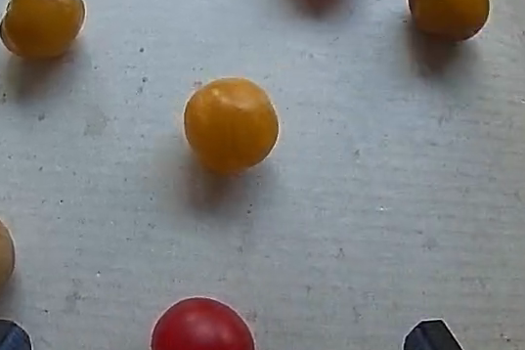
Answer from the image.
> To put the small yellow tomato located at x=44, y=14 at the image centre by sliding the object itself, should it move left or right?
right
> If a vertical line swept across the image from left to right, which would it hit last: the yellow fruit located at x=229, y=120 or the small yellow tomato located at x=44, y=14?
the yellow fruit
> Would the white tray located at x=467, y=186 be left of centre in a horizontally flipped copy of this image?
yes
